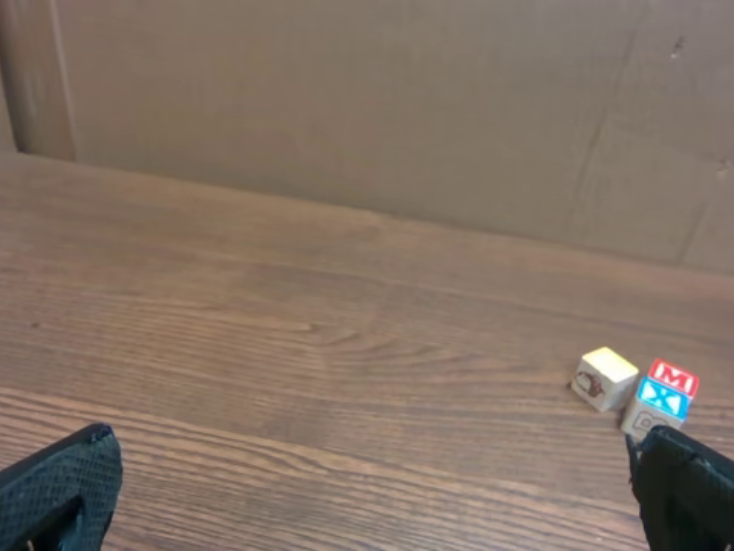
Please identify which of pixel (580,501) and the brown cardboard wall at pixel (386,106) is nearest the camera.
pixel (580,501)
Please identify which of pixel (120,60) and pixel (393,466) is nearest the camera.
pixel (393,466)
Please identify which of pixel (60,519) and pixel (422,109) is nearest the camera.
pixel (60,519)
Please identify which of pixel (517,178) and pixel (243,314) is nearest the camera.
pixel (243,314)
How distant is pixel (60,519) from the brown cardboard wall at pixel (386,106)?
about 55 cm
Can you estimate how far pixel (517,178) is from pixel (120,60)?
about 50 cm
